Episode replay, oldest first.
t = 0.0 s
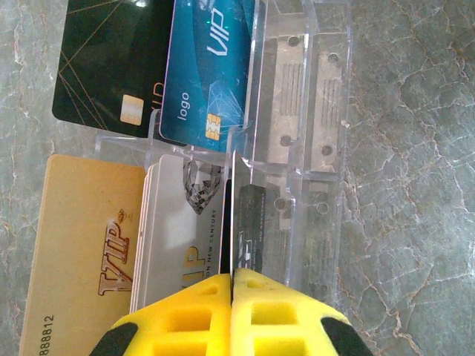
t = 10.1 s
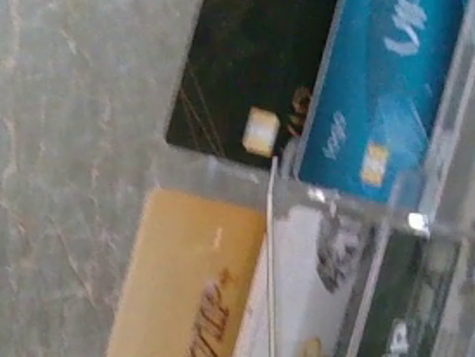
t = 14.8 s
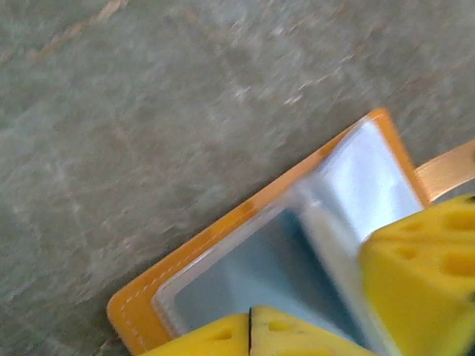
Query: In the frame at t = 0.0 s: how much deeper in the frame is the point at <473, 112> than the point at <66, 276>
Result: About 6.7 centimeters
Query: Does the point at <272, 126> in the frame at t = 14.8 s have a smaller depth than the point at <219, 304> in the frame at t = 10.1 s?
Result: Yes
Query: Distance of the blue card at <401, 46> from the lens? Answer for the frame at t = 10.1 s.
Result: About 19.5 centimeters
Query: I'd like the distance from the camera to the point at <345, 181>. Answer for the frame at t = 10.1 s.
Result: About 19.2 centimeters
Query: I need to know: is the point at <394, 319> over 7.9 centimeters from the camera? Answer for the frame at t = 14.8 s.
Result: Yes
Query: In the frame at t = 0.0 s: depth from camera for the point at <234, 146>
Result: About 13.8 centimeters
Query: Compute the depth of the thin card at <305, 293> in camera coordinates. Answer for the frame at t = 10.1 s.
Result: About 18.9 centimeters
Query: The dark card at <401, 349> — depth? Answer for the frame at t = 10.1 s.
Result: About 20.1 centimeters
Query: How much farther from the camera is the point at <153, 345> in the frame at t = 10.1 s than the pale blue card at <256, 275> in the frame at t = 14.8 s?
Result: 5.4 centimeters
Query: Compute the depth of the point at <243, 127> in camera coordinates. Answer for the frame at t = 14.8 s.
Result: About 14.7 centimeters
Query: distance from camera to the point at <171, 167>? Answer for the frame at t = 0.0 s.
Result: About 11.3 centimeters
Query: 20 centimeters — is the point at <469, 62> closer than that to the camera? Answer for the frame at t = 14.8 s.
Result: No
